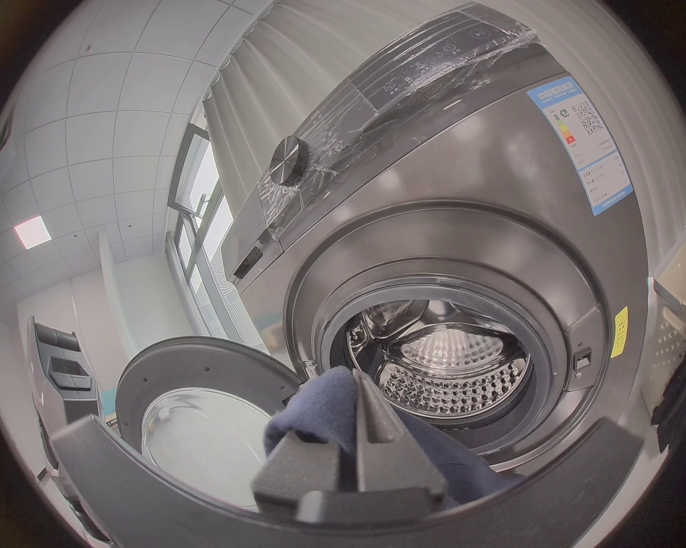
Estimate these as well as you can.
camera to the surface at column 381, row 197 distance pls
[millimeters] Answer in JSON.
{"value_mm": 163}
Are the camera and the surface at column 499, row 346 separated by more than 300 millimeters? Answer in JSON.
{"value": true}
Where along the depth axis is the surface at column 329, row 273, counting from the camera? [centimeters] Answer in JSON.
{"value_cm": 23.4}
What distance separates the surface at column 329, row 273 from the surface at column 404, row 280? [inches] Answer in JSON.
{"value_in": 3.8}
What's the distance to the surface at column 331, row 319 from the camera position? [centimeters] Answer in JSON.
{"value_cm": 24.7}
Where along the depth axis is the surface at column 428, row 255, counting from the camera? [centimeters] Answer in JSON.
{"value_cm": 16.6}
